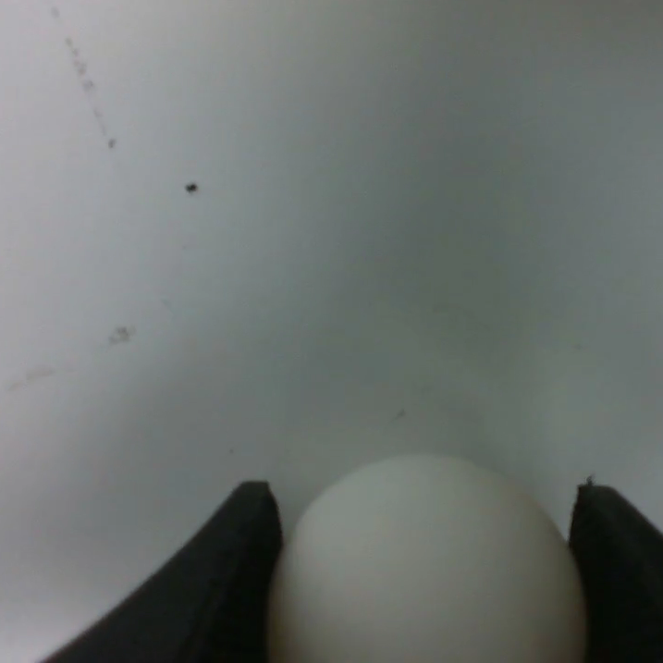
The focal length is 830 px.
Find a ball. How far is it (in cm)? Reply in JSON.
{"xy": [426, 576], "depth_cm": 9.5}
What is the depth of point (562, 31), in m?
0.142
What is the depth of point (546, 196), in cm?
13.9
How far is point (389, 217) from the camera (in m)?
0.134
